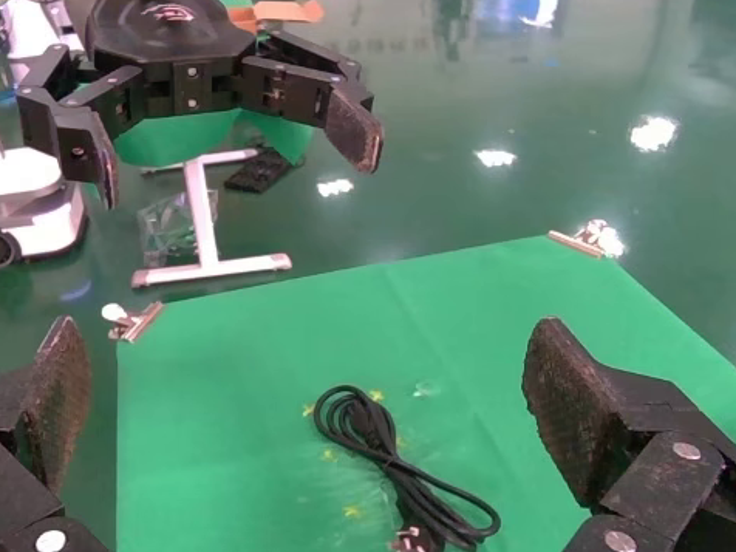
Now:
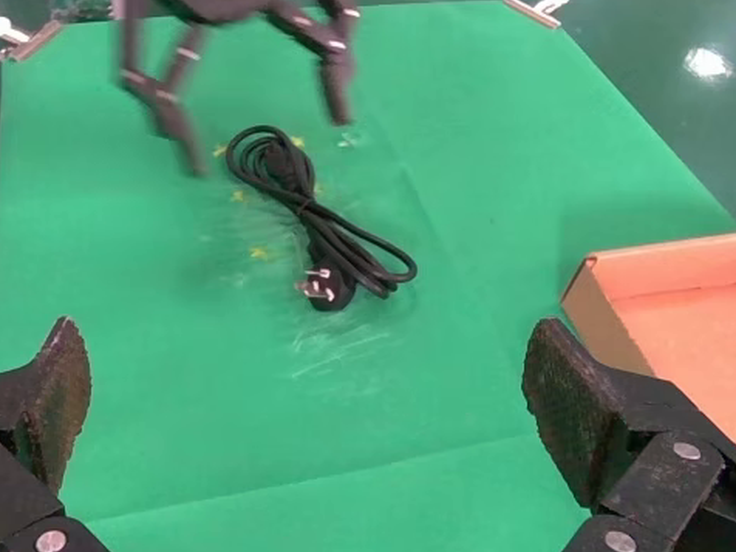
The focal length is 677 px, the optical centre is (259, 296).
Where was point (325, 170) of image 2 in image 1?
[404, 422]
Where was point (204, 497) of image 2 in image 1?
out of view
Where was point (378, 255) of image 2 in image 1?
[460, 509]
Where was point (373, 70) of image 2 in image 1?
[434, 318]
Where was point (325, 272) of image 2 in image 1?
[414, 531]
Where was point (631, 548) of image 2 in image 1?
on the gripper
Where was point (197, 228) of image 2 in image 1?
[293, 490]
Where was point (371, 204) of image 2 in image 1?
[450, 452]
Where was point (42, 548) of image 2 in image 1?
on the gripper
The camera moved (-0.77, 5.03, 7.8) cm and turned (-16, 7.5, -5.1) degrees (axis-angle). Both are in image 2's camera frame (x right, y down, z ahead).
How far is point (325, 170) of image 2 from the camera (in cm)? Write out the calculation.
Same point in image 1: (404, 422)
Lens distortion: small
Corrected for the turn = (404, 422) rotated by (16, -7.5, 5.1) degrees = (308, 239)
Disparity in y = 239 - 170 = 69 px
Pixels from centre = 239 - 296 = -57 px
Depth = (focal length * move down - pixels from centre * move ahead) / disparity = (677 * 5.03 - (-57) * 7.8) / 69 = (3405.31 - (-444.6)) / 69 = 3849.91 / 69 = 55.8 cm
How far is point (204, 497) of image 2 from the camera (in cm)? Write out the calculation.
Same point in image 1: out of view, so can't triangulate
Depth by eye ≈ 36.9 cm
